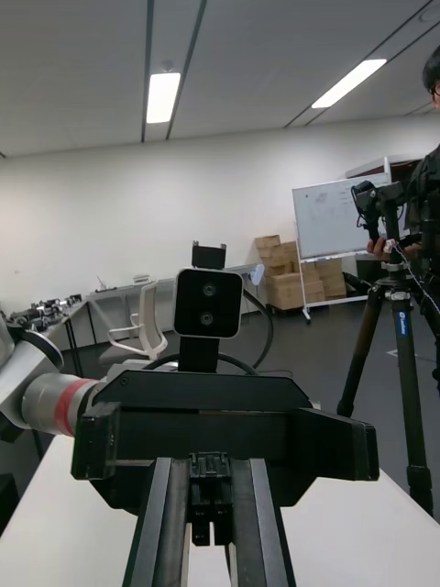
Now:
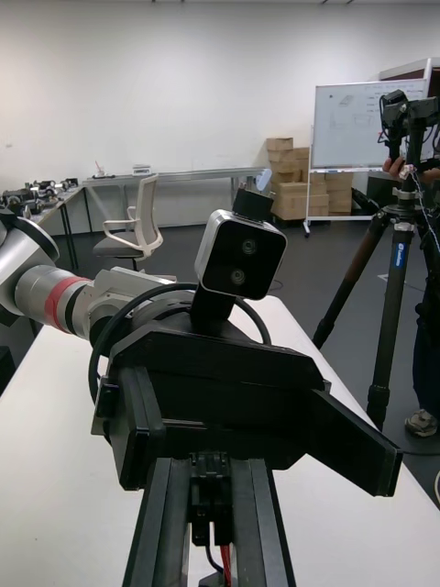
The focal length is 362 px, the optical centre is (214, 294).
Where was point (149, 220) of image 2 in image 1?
[153, 325]
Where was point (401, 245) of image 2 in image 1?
[401, 313]
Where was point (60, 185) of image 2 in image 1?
[64, 302]
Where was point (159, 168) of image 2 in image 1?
[158, 276]
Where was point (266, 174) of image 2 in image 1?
[259, 270]
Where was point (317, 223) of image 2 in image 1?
[316, 309]
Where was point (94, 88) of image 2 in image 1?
[94, 214]
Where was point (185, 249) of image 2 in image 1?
hidden
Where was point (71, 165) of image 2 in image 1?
[74, 283]
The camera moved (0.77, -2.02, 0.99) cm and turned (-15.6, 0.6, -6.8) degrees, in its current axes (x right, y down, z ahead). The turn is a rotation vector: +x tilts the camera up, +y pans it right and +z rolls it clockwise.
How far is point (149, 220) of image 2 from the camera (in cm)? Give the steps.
Match in image 1: (153, 325)
Lens distortion: small
With the camera's turn undone = (153, 325) rotated by (15.6, -0.6, 6.8) degrees = (151, 218)
Disparity in x = 151 − 149 = 2 px, too small to triangulate
Depth ≈ 278.0 cm
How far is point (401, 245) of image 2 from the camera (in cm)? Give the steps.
Match in image 1: (401, 313)
Lens distortion: small
With the camera's turn undone = (401, 313) rotated by (15.6, -0.6, 6.8) degrees = (401, 236)
Disparity in y = 236 − 245 = -9 px, too small to triangulate
Depth ≈ 90.9 cm
